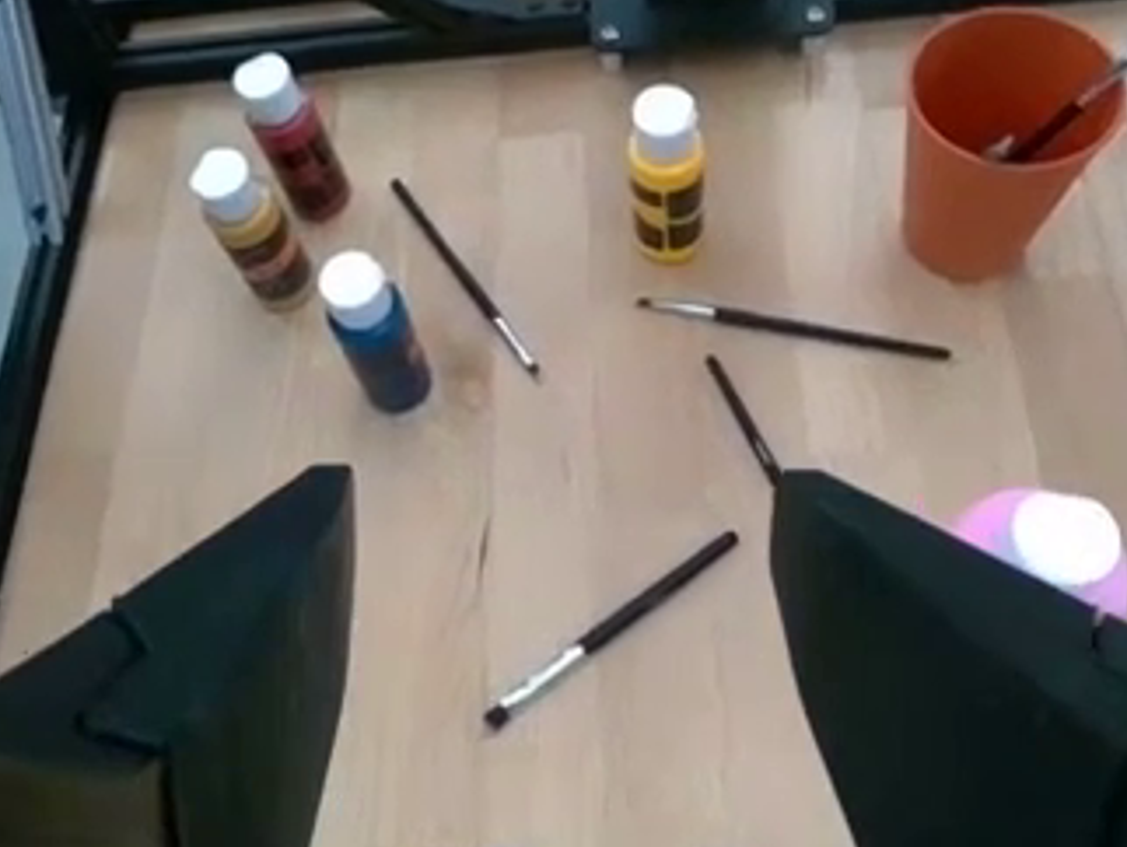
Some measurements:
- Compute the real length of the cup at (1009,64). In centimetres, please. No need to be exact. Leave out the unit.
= 11
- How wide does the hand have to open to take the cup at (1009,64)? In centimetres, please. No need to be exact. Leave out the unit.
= 8
